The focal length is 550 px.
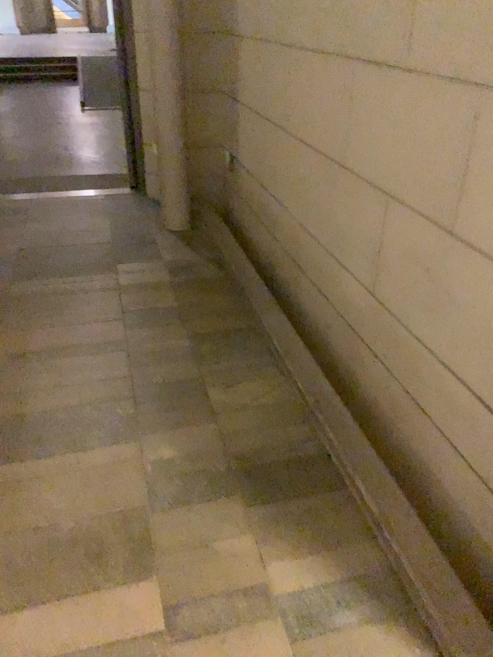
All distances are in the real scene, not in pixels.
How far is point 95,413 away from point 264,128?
198 cm

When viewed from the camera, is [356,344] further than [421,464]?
Yes

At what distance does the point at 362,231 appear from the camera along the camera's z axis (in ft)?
7.09

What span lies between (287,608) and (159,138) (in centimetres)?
341

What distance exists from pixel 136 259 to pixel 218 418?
166 centimetres

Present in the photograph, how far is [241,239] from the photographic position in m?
3.99

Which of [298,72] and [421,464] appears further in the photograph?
[298,72]

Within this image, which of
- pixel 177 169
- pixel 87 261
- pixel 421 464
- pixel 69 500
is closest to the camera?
pixel 69 500

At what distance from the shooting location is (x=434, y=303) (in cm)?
173

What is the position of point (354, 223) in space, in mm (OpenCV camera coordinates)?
(442, -398, 2217)

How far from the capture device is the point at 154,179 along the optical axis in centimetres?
441

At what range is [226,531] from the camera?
1701mm

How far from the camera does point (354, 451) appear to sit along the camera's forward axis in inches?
75.9

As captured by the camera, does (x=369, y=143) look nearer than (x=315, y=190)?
Yes

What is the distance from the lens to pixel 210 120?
4234 millimetres

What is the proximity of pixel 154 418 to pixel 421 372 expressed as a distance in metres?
1.03

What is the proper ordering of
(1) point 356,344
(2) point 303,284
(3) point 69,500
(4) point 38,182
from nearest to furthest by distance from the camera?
(3) point 69,500
(1) point 356,344
(2) point 303,284
(4) point 38,182

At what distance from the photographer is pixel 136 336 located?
2689mm

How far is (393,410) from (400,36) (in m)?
1.31

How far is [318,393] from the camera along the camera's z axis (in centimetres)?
222

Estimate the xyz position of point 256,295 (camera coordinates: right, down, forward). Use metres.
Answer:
(0.06, -0.14, 2.98)

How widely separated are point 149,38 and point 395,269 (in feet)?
9.78

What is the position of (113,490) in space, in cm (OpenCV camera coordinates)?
(-45, 57, 184)
